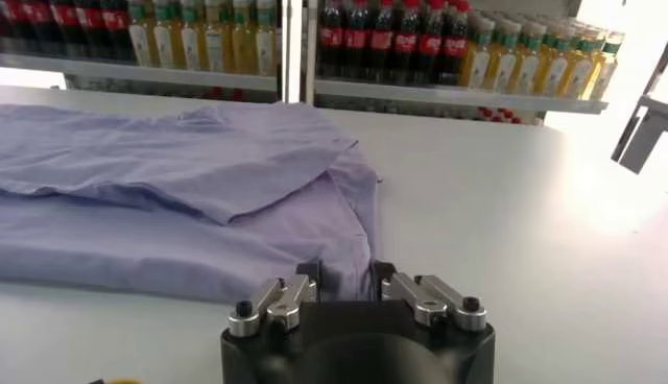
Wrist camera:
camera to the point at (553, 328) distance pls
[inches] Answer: About 8.7 in.
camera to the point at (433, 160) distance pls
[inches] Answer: About 16.7 in.
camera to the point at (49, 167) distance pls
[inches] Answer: About 12.6 in.
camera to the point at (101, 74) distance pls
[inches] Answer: About 40.7 in.
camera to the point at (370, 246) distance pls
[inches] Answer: About 10.6 in.
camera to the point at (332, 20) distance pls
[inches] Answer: About 37.5 in.
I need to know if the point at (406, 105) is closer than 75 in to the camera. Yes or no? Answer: Yes.
